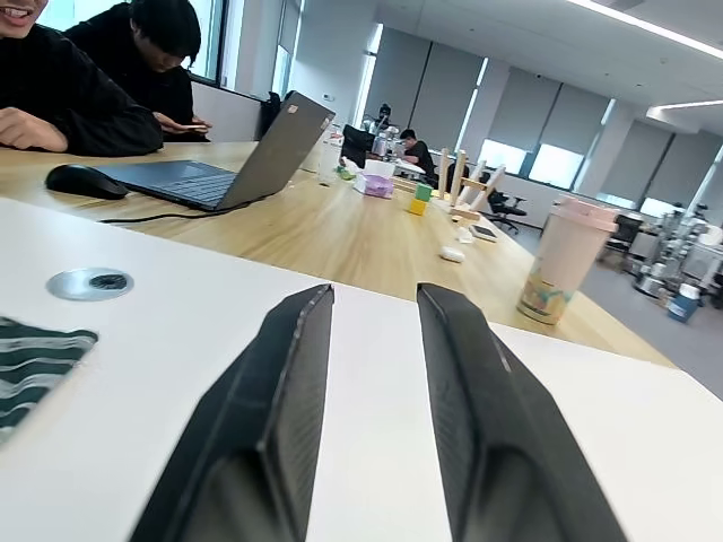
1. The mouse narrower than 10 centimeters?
yes
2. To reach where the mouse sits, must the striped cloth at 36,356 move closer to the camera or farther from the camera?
farther
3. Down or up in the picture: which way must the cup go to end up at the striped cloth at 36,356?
down
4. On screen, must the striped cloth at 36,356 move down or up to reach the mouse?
up
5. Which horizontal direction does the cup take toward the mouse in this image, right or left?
left
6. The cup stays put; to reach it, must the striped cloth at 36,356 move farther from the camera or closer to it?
farther
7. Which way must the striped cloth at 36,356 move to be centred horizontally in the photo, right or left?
right
